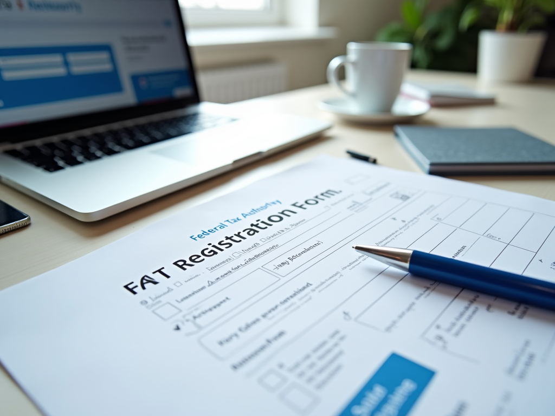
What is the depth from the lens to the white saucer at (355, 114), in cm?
75.2
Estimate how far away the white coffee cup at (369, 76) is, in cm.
72.1
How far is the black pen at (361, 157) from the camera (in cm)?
53.4
